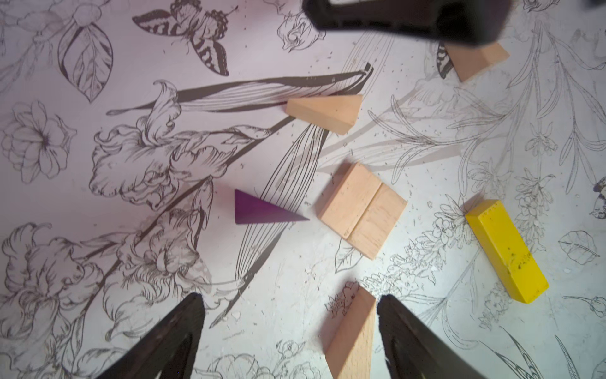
Q1. Would you say the tan rectangular block seen at (377, 221) is left or right of the gripper?
[A] right [B] left
A1. A

Q2. How much more forward travel do the fingers need to be level with the tan rectangular block seen at (377, 221)?
[A] 3.5cm [B] 9.4cm [C] 5.7cm
A2. B

